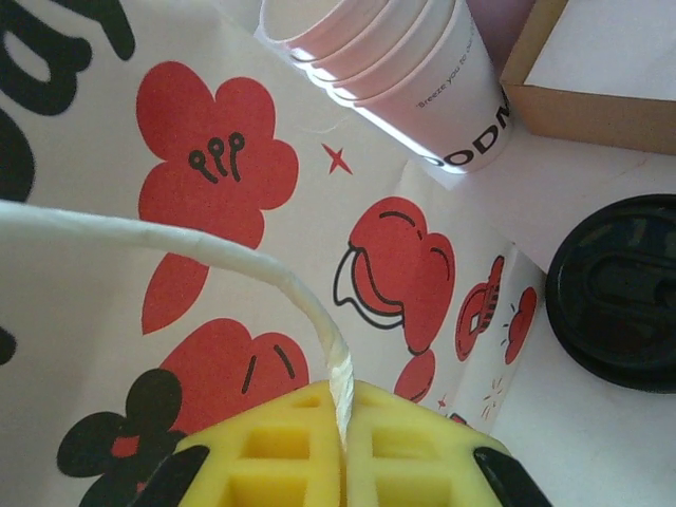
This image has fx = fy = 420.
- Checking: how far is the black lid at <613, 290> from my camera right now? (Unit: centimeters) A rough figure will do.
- 19 cm.
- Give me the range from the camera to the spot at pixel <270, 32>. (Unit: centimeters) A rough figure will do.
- 20 cm.
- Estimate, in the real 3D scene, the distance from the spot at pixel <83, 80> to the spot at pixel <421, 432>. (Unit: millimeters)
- 81 mm.
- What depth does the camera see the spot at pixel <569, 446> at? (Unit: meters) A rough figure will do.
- 0.20 m.
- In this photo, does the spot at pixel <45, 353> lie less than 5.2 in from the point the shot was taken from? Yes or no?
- Yes.
